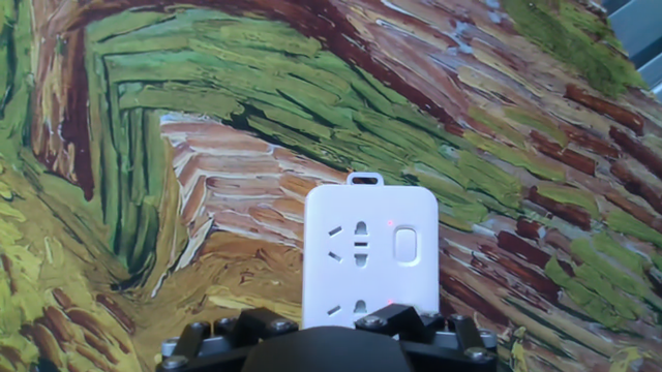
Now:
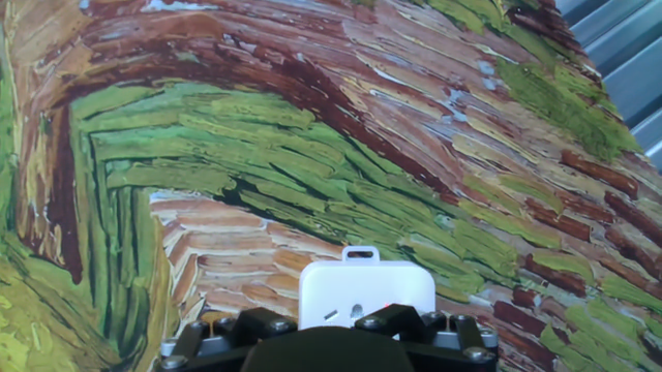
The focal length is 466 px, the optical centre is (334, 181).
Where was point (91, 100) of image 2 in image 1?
[106, 24]
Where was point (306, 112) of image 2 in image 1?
[313, 40]
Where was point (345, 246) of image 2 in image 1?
[351, 172]
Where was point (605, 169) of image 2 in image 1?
[610, 105]
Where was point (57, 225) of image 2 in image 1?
[70, 143]
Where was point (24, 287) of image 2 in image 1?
[38, 202]
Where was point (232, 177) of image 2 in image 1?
[240, 102]
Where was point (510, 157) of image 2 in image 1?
[515, 90]
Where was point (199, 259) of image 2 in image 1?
[207, 181]
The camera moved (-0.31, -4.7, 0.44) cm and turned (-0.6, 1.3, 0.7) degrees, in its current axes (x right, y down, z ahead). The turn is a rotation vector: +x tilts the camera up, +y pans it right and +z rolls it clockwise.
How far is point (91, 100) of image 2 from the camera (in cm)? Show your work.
Match in image 1: (106, 24)
Lens distortion: small
Without the rotation = (106, 24) rotated by (0.6, -1.3, -0.7) degrees = (90, 20)
Parallax in y = 20 - 100 = -80 px
Pixels from centre = 20 - 181 = -161 px
Depth = (focal length · move down - pixels from centre · move ahead) / parallax = (466 · (-4.7) - (-161) · 0.44) / (-80) = (-2190.2 - (-70.84)) / (-80) = -2119.36 / (-80) = 26.5 cm
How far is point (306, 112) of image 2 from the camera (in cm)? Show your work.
Match in image 1: (313, 40)
Lens distortion: small
Without the rotation = (313, 40) rotated by (0.6, -1.3, -0.7) degrees = (301, 35)
Parallax in y = 35 - 112 = -77 px
Pixels from centre = 35 - 181 = -146 px
Depth = (focal length · move down - pixels from centre · move ahead) / parallax = (466 · (-4.7) - (-146) · 0.44) / (-77) = (-2190.2 - (-64.24)) / (-77) = -2125.96 / (-77) = 27.6 cm
